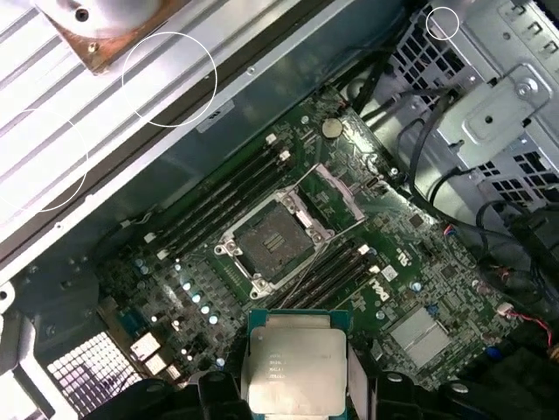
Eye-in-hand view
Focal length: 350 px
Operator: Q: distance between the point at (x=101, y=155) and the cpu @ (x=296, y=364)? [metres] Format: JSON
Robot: {"estimate_m": 0.315}
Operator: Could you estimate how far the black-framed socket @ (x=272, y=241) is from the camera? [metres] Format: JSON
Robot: {"estimate_m": 0.339}
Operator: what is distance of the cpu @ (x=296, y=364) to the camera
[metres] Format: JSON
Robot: {"estimate_m": 0.152}
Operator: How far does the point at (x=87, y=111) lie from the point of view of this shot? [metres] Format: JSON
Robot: {"estimate_m": 0.366}
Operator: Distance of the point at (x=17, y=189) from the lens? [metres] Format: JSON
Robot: {"estimate_m": 0.362}
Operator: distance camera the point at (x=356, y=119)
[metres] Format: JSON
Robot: {"estimate_m": 0.344}
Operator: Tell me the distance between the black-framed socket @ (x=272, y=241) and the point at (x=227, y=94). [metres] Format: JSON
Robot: {"estimate_m": 0.175}
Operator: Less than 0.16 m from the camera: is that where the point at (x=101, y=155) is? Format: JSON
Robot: {"estimate": false}
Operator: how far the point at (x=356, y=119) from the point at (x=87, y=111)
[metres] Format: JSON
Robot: {"estimate_m": 0.282}
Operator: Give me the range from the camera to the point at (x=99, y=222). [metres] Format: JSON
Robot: {"estimate_m": 0.250}
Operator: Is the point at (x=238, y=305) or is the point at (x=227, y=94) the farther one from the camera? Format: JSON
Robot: {"estimate": "point at (x=238, y=305)"}
